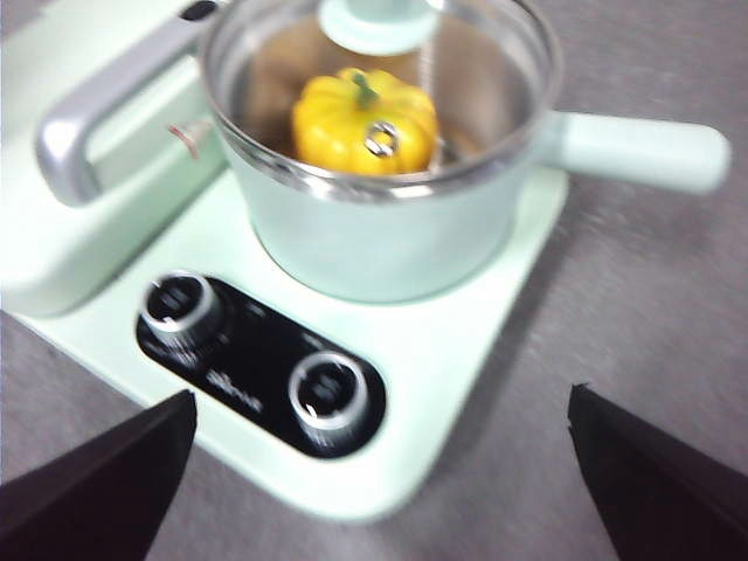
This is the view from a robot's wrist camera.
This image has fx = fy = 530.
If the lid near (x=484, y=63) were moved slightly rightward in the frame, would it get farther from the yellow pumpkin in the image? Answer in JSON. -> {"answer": "yes"}
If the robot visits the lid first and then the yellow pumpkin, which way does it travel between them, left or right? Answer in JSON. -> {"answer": "left"}
